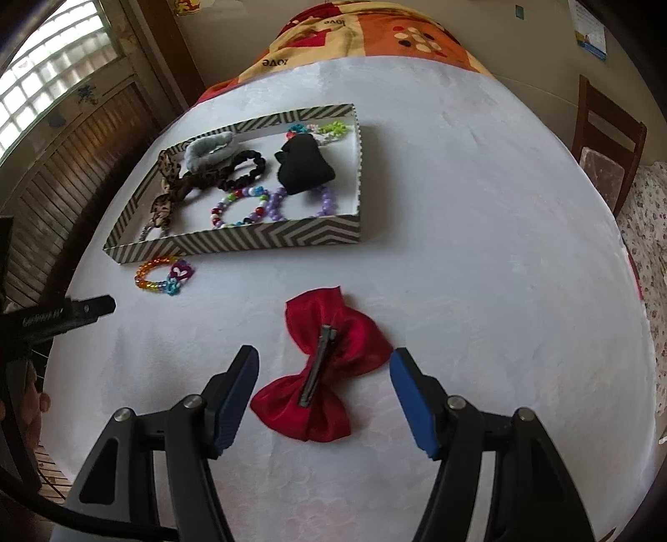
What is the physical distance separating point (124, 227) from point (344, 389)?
0.353 meters

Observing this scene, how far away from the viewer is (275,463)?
143mm

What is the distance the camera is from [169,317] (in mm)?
214

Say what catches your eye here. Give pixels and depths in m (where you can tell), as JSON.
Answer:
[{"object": "striped tray", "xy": [259, 244], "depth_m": 0.222}, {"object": "wooden chair", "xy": [604, 138]}, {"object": "rainbow bead bracelet", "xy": [165, 274]}, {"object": "patterned orange blanket", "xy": [375, 37]}, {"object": "red bow hair clip", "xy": [325, 367], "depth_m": 0.154}]

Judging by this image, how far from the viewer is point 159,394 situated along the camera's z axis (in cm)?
17.9

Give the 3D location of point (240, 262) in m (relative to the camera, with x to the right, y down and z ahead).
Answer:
(-0.075, -0.020, 0.227)

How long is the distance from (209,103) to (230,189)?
29.9cm

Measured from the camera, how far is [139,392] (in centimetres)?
18.2

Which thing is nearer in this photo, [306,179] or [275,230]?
[275,230]

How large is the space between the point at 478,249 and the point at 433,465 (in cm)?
17.5

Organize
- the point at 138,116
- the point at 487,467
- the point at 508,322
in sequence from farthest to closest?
the point at 138,116, the point at 508,322, the point at 487,467

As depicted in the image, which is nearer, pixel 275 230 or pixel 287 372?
pixel 287 372

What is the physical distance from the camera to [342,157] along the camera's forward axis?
274mm

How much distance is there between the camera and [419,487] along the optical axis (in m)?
0.119

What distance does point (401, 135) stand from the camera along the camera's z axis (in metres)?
0.286

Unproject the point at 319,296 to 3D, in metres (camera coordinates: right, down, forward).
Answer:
(-0.002, 0.008, 0.183)

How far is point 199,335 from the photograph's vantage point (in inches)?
7.85

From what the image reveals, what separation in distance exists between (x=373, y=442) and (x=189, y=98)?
966 millimetres
